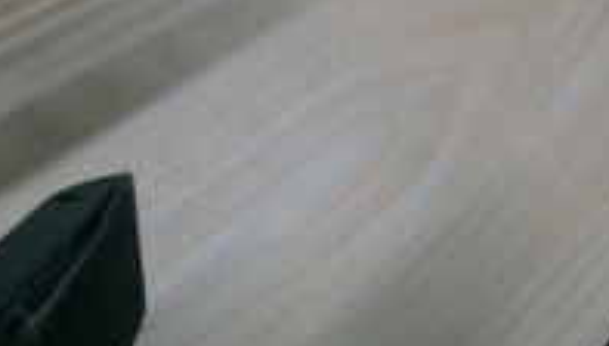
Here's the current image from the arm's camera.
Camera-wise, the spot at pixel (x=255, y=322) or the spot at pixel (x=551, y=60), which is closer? I'd say the spot at pixel (x=255, y=322).
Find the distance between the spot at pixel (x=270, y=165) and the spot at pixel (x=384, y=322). My estimate is 0.038m.
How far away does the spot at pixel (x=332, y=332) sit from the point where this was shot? Its depth is about 0.121m.
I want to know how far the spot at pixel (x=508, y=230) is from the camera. Approximately 0.138m.
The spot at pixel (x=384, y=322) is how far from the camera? About 0.123m from the camera.
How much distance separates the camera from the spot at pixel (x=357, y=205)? Somewhere near 0.134m.
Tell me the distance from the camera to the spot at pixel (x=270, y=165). 0.135m from the camera.
